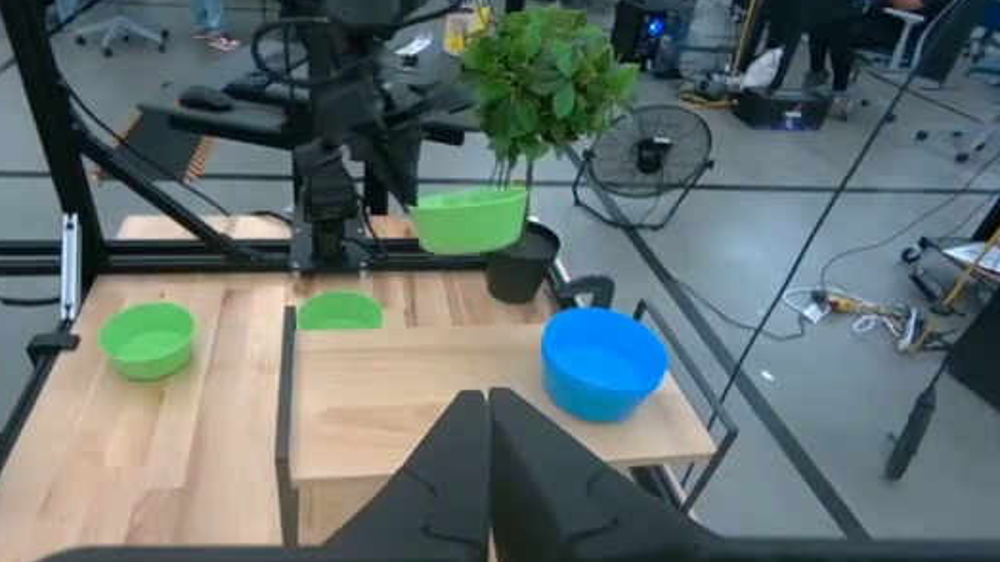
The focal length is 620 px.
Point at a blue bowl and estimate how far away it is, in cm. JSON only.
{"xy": [601, 350], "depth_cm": 63.1}
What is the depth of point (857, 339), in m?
2.374
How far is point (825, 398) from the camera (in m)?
2.092
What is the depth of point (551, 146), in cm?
78.3
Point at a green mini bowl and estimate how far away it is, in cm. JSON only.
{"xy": [333, 308], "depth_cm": 88.2}
